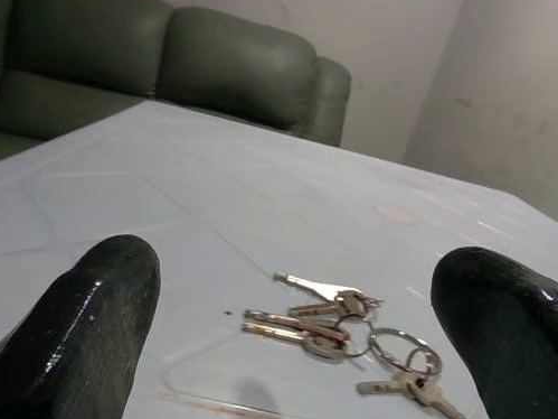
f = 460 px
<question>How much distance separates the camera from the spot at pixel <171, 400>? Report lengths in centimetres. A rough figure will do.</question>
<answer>18 cm.</answer>
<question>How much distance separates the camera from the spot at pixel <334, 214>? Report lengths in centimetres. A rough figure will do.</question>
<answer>49 cm.</answer>
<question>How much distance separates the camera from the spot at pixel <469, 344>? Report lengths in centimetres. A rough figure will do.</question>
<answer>9 cm.</answer>
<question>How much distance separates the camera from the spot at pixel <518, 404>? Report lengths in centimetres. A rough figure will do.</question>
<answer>7 cm.</answer>
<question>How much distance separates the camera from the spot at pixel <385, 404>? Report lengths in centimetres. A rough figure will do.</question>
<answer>22 cm.</answer>
